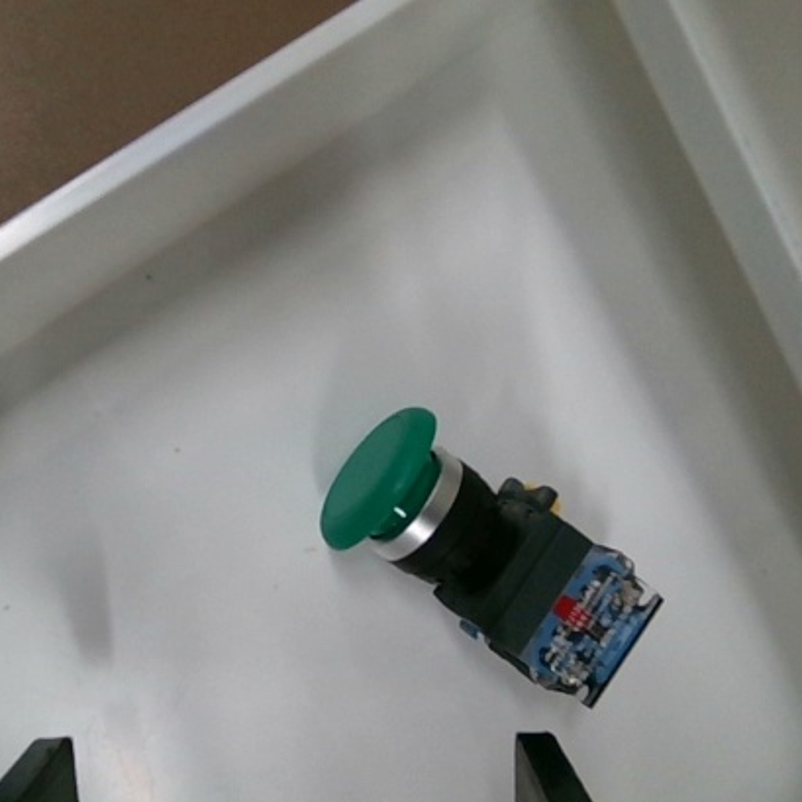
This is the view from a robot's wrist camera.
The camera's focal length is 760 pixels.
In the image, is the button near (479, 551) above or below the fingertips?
The button near (479, 551) appears above the fingertips in the image.
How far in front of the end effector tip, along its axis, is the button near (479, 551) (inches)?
That'd be 0.6 inches.
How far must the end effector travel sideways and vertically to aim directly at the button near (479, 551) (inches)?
Needs 1.6 inches to the right and 1.6 inches up to point at the button near (479, 551).
